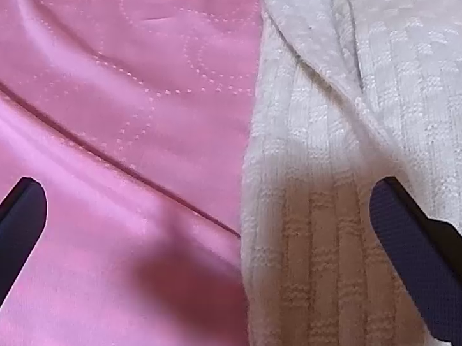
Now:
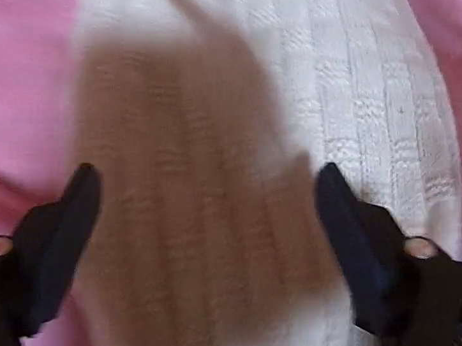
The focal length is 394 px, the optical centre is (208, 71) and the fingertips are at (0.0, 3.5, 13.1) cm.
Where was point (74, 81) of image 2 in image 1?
[254, 150]
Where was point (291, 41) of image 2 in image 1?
[408, 112]
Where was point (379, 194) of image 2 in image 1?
out of view
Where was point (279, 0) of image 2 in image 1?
[399, 84]
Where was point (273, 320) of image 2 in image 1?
[384, 309]
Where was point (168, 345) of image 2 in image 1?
[302, 325]
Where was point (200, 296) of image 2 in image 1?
[332, 290]
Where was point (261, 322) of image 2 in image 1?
[375, 310]
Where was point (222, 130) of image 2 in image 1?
[359, 178]
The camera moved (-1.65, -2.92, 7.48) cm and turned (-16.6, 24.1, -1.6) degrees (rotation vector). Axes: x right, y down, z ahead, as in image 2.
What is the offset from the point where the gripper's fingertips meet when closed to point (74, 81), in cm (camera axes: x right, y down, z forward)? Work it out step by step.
In image 1: (254, 150)
Lens distortion: small
With the camera's turn undone = (254, 150) rotated by (16.6, -24.1, 1.6) degrees = (83, 33)
Shift in y = 33 − 81 = -48 px
Pixels from centre = 33 − 71 = -38 px
Depth = (focal length × move down − pixels from centre × move ahead) ÷ shift = (394 × (-2.92) − (-38) × 7.48) ÷ (-48) = (-1150.48 − (-284.24)) ÷ (-48) = -866.24 ÷ (-48) = 18.0 cm
Right of the camera ≈ -6.4 cm
Down from the camera ≈ 0.5 cm
Offset = (right, down, depth) − fingertips = (-6.4, 0.5, 18.0) − (0.0, 3.5, 13.1) = (-6.4, -3.0, 4.9) cm
Is that point where the fingertips would close? no
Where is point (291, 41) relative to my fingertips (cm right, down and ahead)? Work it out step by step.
In image 1: (408, 112)
Lens distortion: too large to triangulate
Depth by eye ≈ 19.0 cm
Right of the camera = (x − centre x) × depth ÷ focal length = (291 − 208) × 19.0 ÷ 394 = 4.0 cm
Down from the camera = (y − centre y) × depth ÷ focal length = (41 − 71) × 19.0 ÷ 394 = -1.4 cm
Offset = (right, down, depth) − fingertips = (4.0, -1.4, 19.0) − (0.0, 3.5, 13.1) = (4.0, -4.9, 5.9) cm
Is that point where the fingertips would close? no
